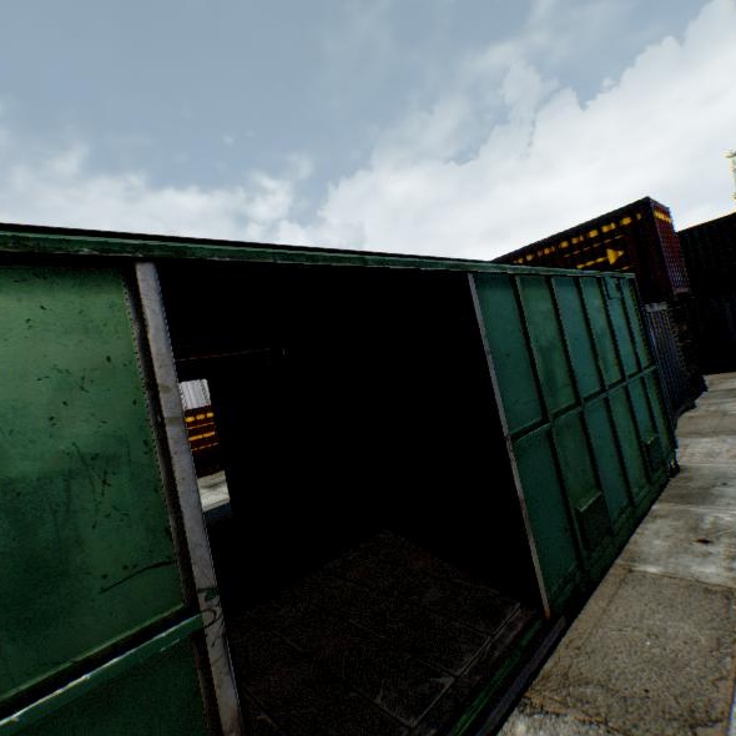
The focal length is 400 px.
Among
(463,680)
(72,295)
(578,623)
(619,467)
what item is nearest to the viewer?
(72,295)

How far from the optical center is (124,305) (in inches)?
68.9

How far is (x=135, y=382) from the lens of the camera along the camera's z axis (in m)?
1.73

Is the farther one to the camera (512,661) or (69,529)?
(512,661)

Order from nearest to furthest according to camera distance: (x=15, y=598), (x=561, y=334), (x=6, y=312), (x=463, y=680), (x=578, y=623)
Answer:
(x=15, y=598) → (x=6, y=312) → (x=463, y=680) → (x=578, y=623) → (x=561, y=334)

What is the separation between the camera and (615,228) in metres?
11.7

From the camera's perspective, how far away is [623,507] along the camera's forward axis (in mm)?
5019

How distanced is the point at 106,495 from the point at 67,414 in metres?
0.35

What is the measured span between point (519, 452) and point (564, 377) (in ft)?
4.59

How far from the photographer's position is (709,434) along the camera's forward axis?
8418 mm

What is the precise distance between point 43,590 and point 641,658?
13.6 ft

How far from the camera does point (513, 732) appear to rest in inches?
114

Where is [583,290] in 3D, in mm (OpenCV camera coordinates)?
(2858, -1050, 5240)

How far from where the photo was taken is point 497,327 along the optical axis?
376 centimetres

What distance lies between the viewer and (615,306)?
6.17 metres

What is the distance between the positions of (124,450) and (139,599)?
0.59m

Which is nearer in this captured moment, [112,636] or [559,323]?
[112,636]

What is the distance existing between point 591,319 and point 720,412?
7532mm

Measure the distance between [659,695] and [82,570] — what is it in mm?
3818

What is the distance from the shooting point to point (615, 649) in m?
3.42

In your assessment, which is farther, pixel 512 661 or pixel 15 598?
pixel 512 661

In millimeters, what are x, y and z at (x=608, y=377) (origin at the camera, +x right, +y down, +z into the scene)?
(3290, 110, 5438)

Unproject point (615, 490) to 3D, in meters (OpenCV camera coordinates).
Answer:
(3.06, 1.50, 4.95)
